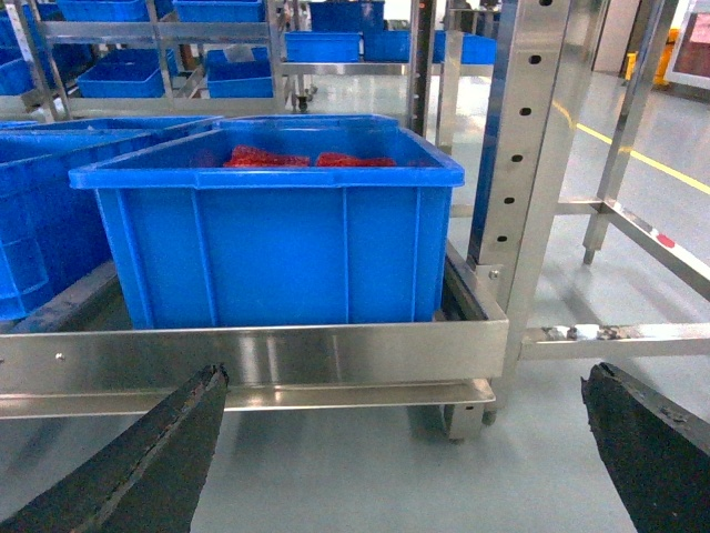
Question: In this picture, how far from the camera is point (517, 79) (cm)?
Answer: 44.4 cm

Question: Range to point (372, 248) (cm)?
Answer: 41.7 cm

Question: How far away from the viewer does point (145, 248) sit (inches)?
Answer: 16.2 in

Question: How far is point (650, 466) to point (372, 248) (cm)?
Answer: 34.4 cm

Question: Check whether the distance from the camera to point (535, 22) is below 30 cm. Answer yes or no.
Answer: No

